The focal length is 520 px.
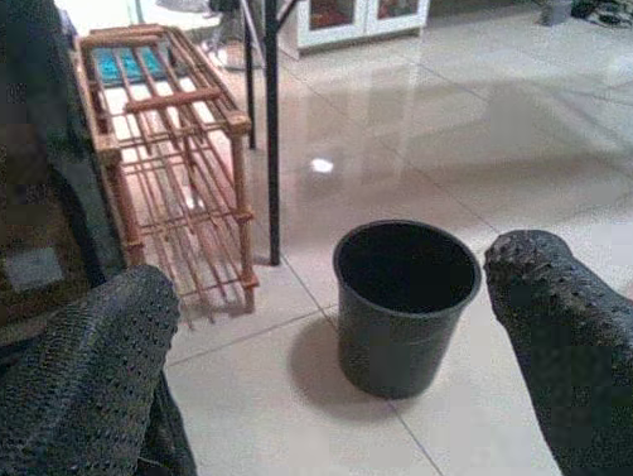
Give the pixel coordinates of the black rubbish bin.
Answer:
(405,302)

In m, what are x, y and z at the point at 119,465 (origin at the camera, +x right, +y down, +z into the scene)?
(-0.028, 0.032, 0.071)

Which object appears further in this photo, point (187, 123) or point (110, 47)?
point (110, 47)

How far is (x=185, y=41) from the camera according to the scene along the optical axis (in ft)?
3.612

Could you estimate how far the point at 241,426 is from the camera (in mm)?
889

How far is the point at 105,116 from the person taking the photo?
818mm

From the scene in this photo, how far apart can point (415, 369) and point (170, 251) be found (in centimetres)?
64.9

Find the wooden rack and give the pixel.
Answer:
[177, 155]

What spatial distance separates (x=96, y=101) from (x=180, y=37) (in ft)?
0.988

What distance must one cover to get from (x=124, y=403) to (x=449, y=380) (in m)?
0.971

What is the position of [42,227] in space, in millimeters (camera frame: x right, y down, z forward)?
(-507, -19, 927)

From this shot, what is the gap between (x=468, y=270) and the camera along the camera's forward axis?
0.882 metres

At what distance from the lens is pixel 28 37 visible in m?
0.638

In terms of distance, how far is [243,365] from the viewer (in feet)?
3.225

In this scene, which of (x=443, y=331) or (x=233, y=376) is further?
(x=233, y=376)

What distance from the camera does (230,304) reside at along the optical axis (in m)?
1.097

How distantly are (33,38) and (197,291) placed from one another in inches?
23.95

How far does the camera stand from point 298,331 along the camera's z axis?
1047mm
